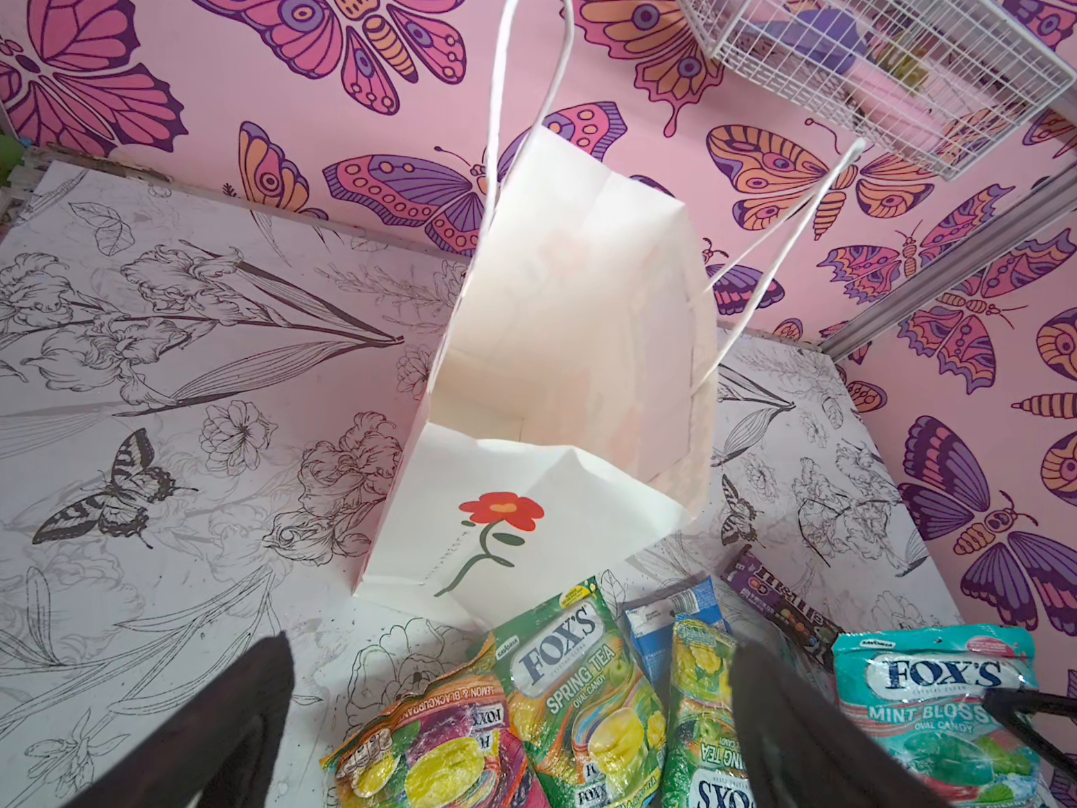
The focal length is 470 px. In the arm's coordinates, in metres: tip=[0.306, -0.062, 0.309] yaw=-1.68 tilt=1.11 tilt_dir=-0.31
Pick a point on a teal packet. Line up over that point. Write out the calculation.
Teal packet: pixel (915, 678)
Going straight down, the gripper lands at: (342, 730)
Error right in the picture ≈ 0.385 m
Error up in the picture ≈ 0.025 m
Picture right, in the arm's axes = (cos(yaw), sin(yaw)) = (cos(-1.68), sin(-1.68)) = (-0.109, -0.994)
Picture up, in the arm's axes = (-sin(yaw), cos(yaw)) = (0.994, -0.109)
Move = error right × picture right + error up × picture up = 0.385 × (-0.109, -0.994) + 0.025 × (0.994, -0.109) = (-0.017, -0.385) m
Target = tip + move = (0.306, -0.062) + (-0.017, -0.385) = (0.289, -0.447) m
Distance to move = √((-0.017)² + (-0.385)²) = 0.385 m
Lined up before moving (within 0.02 m)? 0.385 ≥ 0.02, so no
